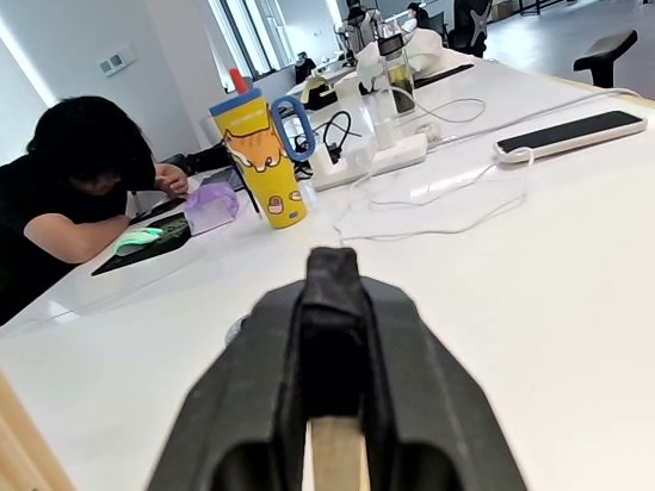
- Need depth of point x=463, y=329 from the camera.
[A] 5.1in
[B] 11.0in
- [B] 11.0in
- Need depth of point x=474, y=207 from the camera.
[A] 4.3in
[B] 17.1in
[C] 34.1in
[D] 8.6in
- [B] 17.1in
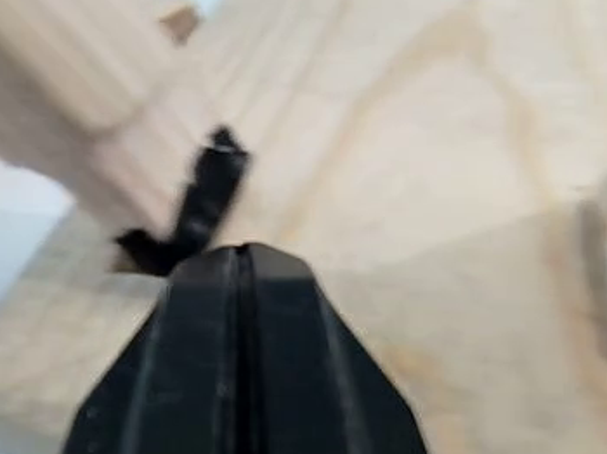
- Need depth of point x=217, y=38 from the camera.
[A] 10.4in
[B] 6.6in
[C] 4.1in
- [B] 6.6in
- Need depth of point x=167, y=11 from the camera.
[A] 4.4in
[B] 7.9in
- [B] 7.9in
